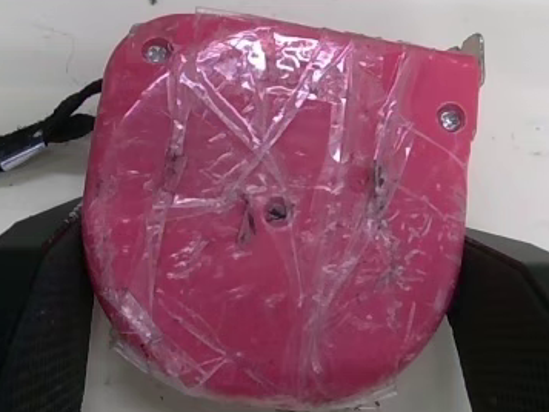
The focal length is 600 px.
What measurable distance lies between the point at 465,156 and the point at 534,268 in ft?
0.065

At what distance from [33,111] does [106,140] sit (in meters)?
0.032

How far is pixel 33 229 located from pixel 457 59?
6.8 centimetres

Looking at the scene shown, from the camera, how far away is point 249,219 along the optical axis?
0.283 ft

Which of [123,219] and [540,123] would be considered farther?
[540,123]

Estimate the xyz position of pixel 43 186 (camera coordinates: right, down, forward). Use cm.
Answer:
(-4.1, -0.3, 10.4)

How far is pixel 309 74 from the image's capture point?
0.292 ft

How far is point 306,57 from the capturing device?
90 millimetres

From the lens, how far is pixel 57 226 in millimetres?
81

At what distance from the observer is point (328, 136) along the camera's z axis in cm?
8.8

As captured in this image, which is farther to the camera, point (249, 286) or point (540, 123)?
point (540, 123)

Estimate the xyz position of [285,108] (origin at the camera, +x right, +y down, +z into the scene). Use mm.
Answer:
(1, -14, 87)

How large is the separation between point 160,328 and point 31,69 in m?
0.059

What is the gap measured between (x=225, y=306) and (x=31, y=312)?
2.8cm

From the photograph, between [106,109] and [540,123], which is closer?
[106,109]

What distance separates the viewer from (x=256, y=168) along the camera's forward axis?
8.5 cm

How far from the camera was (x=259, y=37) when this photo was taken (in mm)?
89

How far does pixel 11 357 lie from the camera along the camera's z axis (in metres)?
0.060

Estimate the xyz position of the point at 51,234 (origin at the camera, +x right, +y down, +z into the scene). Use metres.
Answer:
(-0.030, 0.004, 0.078)

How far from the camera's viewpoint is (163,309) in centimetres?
8.4
